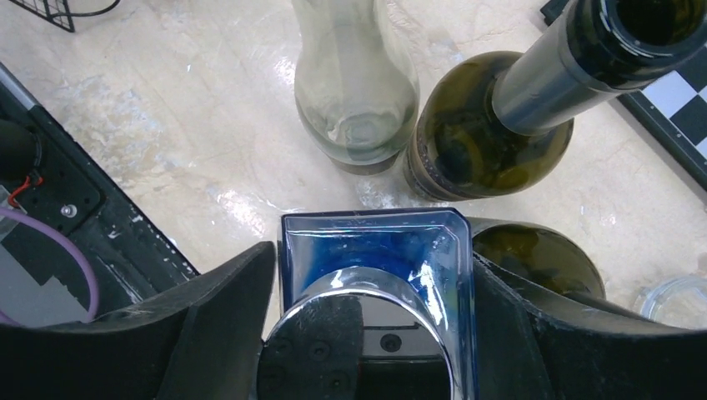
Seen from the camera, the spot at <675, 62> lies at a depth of 80 mm.
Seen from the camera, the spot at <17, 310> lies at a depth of 379 mm.
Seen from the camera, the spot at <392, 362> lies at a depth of 93 mm.
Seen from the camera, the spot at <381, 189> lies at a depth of 370 mm.
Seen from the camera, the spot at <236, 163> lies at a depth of 379 mm.
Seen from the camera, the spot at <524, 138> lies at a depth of 154 mm.
